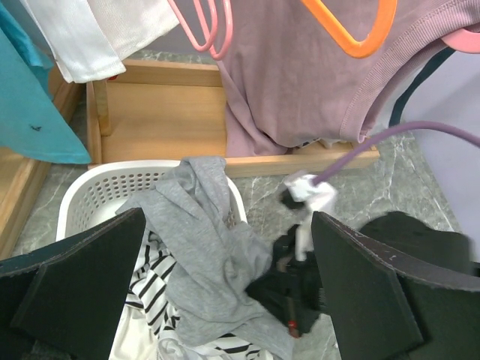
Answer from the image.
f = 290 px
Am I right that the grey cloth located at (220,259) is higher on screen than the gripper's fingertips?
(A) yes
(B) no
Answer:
(B) no
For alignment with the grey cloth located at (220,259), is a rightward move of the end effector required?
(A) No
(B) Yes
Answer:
(A) No
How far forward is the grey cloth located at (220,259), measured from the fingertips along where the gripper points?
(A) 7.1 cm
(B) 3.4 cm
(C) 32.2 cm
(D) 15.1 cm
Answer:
(A) 7.1 cm
